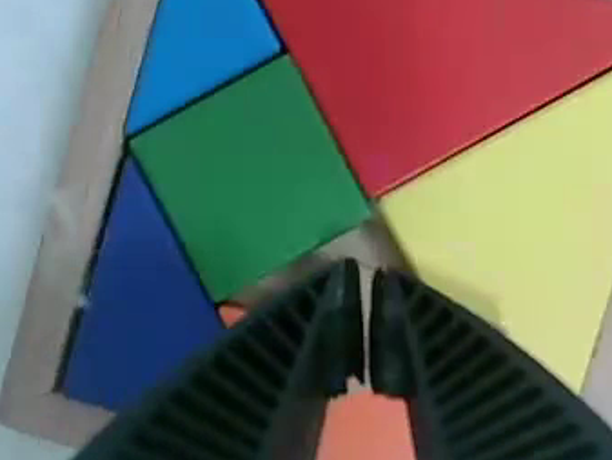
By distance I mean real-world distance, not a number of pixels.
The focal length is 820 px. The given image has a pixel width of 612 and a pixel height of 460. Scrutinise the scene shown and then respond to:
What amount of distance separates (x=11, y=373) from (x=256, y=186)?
61mm

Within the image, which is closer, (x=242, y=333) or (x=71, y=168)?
(x=242, y=333)

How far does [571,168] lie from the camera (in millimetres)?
152

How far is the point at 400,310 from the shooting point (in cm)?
12.1

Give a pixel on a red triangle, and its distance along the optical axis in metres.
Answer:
[407,22], 0.153 metres

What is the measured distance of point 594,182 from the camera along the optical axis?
15.2cm

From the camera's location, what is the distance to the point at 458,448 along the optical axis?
9.3cm

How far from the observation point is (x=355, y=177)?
0.156 meters

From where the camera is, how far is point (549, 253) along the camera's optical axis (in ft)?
0.505

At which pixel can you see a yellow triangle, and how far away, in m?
[552,202], 0.153 m

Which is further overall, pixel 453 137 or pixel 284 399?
pixel 453 137

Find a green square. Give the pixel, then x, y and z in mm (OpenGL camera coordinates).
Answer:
(244, 175), at (-12, 10, -157)

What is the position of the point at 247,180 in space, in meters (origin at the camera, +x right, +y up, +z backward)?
(-0.011, 0.009, -0.157)

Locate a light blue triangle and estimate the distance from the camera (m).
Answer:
(207, 22), 0.156 m

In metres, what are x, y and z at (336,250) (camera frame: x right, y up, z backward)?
(0.006, -0.004, -0.159)

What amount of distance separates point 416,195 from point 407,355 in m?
0.048

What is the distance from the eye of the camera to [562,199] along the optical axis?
153mm

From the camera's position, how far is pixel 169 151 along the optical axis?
15.9 cm

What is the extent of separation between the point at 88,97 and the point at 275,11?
0.040m

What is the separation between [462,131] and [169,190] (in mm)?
57
